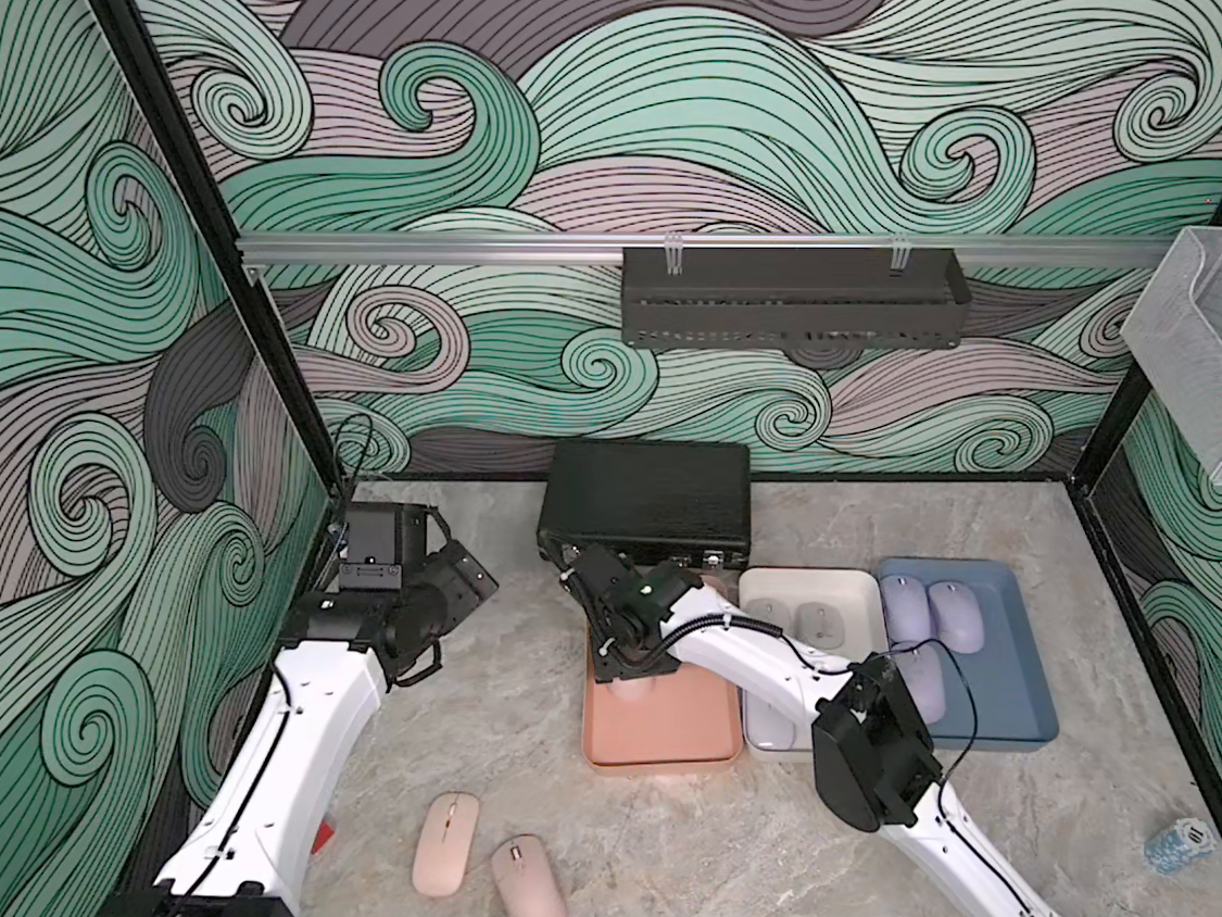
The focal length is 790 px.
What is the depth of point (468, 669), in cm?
102.2
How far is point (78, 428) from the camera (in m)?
0.75
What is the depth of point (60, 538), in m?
0.73
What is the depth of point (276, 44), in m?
0.81
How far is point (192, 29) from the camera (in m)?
0.80
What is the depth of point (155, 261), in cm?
86.5
